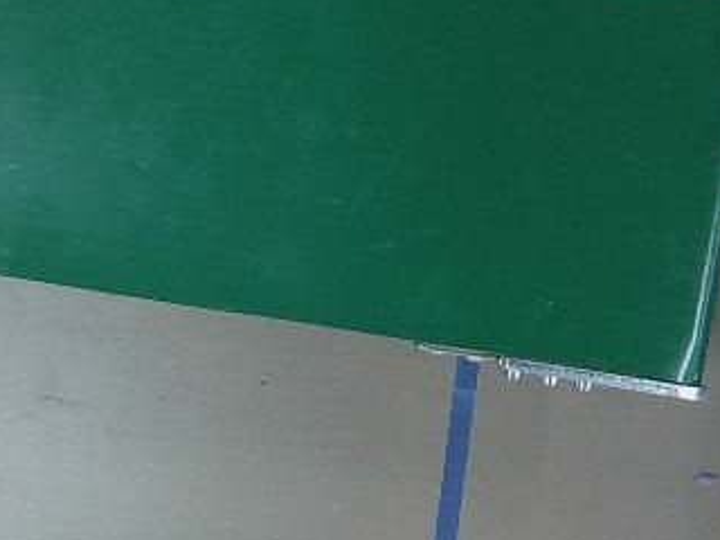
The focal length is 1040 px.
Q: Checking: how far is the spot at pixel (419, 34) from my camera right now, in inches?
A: It's roughly 15.8 inches from the lens.
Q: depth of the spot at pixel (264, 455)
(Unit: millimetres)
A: The camera is 484 millimetres from the spot at pixel (264, 455).
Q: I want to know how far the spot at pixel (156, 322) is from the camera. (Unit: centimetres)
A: It's about 48.0 centimetres away.
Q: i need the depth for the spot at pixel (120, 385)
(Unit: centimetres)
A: Approximately 48.2 centimetres.
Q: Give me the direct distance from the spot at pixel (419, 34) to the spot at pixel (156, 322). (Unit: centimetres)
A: 18.2 centimetres
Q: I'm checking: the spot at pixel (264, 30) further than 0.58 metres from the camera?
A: No.
